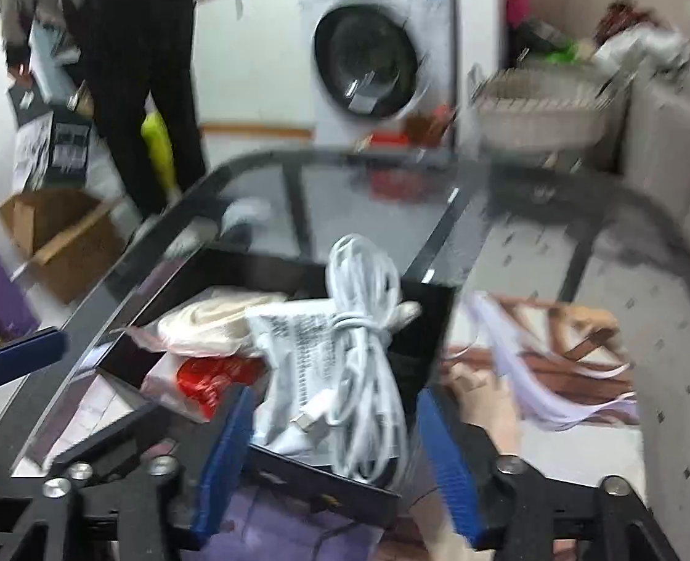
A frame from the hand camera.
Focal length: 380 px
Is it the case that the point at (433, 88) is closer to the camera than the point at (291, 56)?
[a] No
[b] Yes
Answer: [b] Yes
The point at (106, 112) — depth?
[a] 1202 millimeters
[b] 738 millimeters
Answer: [b] 738 millimeters
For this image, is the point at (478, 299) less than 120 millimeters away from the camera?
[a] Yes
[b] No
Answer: [b] No
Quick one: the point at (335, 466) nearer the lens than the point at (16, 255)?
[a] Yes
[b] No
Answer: [a] Yes
